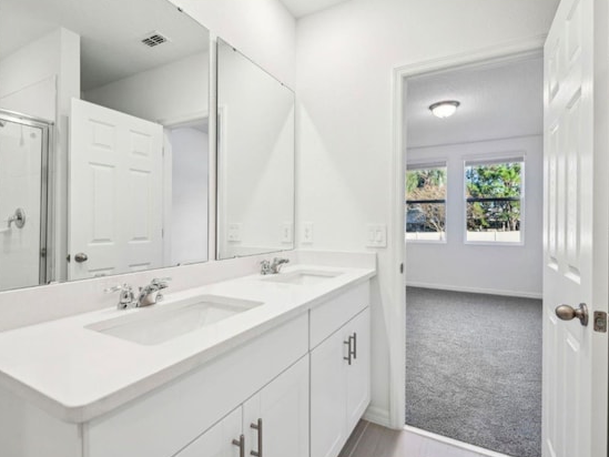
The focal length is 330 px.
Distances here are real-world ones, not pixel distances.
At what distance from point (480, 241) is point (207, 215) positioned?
4.86 meters

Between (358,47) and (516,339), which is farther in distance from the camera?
(516,339)

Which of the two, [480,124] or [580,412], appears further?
[480,124]

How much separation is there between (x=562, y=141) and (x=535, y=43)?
2.21 ft

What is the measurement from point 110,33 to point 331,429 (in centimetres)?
176

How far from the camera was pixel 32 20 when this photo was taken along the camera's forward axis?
1007 mm

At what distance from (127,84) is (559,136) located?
164 centimetres

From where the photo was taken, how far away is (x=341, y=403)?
1.48 m

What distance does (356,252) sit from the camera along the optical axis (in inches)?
76.4

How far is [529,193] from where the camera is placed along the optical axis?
4806 millimetres

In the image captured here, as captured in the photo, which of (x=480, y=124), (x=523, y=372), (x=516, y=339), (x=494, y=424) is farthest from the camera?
(x=480, y=124)

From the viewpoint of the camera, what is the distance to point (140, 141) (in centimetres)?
131

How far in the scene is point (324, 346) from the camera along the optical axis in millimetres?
1331

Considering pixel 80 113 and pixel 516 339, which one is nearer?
pixel 80 113

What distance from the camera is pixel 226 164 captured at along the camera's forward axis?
170 centimetres

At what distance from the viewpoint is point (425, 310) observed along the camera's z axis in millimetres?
4195

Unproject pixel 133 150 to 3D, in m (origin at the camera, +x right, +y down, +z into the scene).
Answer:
(-0.65, -0.30, 1.30)

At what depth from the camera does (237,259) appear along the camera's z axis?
172 centimetres

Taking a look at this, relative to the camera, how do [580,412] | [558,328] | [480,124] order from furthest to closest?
[480,124] → [558,328] → [580,412]

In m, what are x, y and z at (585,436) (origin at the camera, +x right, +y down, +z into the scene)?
(0.80, 0.59, 0.91)

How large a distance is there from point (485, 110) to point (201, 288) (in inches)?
151

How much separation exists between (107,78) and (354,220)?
4.41 ft

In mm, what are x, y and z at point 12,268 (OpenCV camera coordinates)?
(-804, 112, 939)
